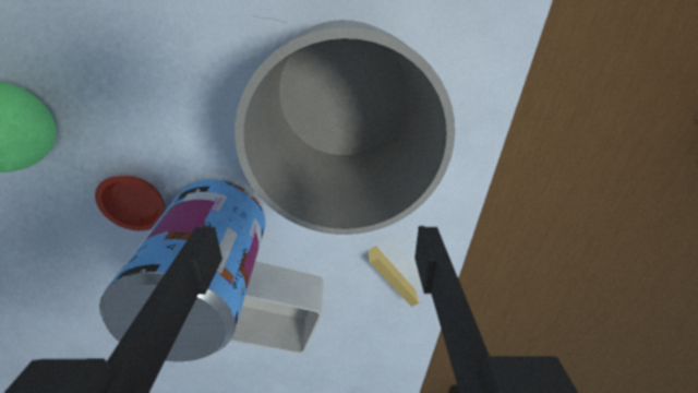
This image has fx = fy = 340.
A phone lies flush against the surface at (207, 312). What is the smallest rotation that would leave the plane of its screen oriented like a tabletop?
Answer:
0°
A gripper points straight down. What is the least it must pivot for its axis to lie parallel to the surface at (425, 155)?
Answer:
1°
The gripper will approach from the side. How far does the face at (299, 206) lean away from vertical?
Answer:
1°
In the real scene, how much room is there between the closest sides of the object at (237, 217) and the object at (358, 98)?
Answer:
5.5 centimetres
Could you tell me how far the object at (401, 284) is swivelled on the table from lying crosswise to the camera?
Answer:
54°
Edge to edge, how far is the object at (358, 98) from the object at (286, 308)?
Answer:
11.9 centimetres
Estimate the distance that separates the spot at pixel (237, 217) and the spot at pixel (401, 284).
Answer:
15.9 centimetres
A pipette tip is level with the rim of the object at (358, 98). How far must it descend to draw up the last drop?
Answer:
8.7 centimetres
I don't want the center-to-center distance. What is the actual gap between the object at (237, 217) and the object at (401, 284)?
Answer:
9.3 centimetres
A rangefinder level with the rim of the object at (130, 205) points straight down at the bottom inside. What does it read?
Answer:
0.8 centimetres
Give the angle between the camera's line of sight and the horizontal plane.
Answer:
58°
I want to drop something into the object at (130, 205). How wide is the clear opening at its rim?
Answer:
4.2 centimetres
